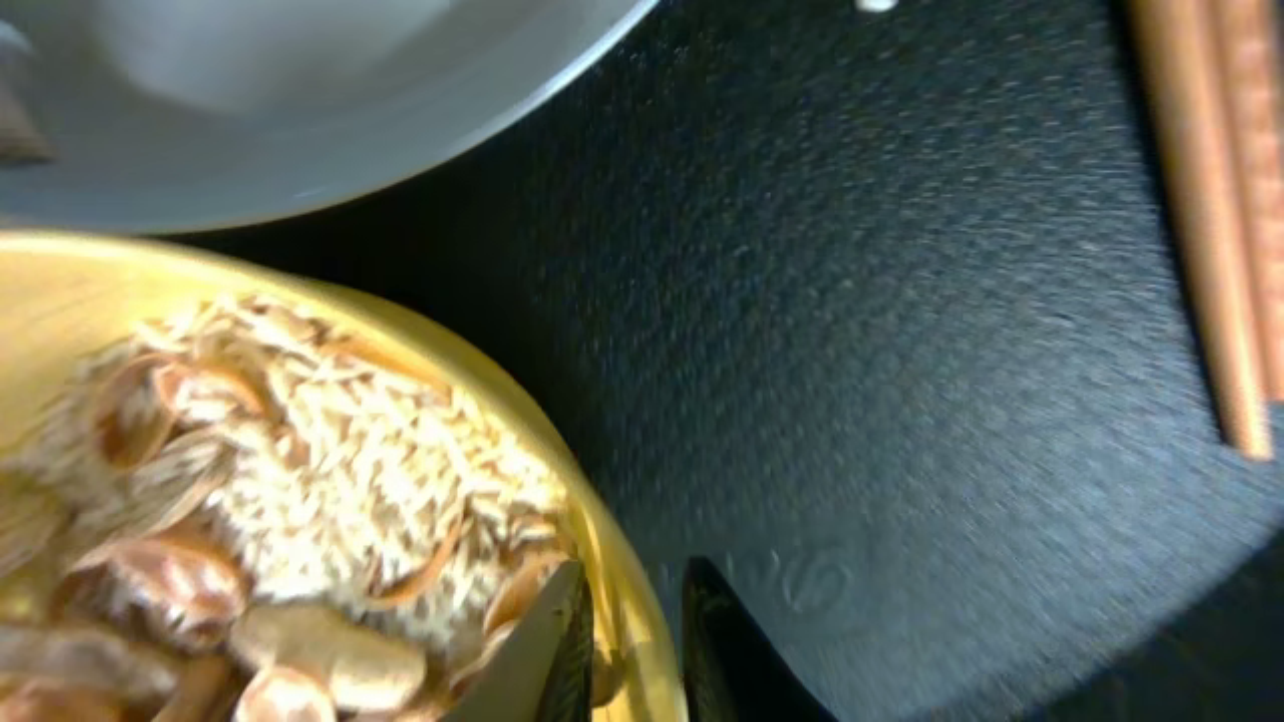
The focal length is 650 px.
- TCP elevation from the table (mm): 24
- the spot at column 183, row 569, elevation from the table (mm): 16
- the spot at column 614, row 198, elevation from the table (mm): 0
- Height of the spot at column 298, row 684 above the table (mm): 21
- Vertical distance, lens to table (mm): 106
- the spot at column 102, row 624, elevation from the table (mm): 17
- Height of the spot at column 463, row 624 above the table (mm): 15
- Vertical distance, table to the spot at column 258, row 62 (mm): 0
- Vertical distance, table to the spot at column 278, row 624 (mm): 16
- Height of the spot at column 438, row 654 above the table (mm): 16
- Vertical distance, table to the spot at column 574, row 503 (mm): 16
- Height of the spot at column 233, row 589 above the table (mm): 15
